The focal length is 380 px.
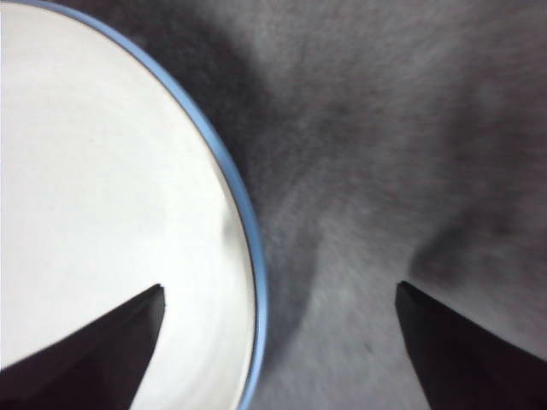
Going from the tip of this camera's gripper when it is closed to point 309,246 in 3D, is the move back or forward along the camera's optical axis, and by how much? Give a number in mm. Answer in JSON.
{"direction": "forward", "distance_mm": 19}

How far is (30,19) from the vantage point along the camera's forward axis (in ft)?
0.430

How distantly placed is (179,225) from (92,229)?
0.045 m

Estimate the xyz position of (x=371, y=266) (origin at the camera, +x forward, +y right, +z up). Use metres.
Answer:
(0.136, 0.032, -0.022)

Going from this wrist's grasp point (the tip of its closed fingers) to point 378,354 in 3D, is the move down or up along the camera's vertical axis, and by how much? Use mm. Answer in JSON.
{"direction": "down", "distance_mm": 26}

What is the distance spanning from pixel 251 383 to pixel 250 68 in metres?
0.112

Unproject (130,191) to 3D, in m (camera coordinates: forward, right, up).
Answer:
(0.153, -0.059, 0.005)

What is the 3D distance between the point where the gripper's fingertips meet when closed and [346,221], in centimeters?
3.4

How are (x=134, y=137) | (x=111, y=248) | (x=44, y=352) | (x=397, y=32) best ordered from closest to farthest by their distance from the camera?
(x=44, y=352), (x=397, y=32), (x=134, y=137), (x=111, y=248)

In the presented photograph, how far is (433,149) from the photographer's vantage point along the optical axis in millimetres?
121

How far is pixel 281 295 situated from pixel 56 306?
11.1 centimetres

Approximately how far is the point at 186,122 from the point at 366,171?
0.197 ft

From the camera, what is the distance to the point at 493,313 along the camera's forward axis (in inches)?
4.92

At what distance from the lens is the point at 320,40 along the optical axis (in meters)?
0.125

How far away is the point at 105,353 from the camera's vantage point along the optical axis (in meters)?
0.089

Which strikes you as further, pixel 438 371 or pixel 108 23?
pixel 108 23

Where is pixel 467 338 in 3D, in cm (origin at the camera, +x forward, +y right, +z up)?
(8.6, 4.2, -3.0)

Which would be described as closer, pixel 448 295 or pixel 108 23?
pixel 448 295

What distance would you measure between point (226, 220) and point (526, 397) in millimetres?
94

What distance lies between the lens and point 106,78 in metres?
0.134

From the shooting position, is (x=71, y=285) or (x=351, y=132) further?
(x=71, y=285)

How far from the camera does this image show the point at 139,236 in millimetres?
156

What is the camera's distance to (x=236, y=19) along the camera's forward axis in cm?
13.3

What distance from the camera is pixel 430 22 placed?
0.113 metres

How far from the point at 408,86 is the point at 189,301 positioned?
111mm

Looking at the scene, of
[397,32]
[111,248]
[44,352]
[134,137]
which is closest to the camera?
[44,352]

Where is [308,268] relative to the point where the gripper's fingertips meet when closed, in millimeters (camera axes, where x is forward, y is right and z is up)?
(21, 9, 5)
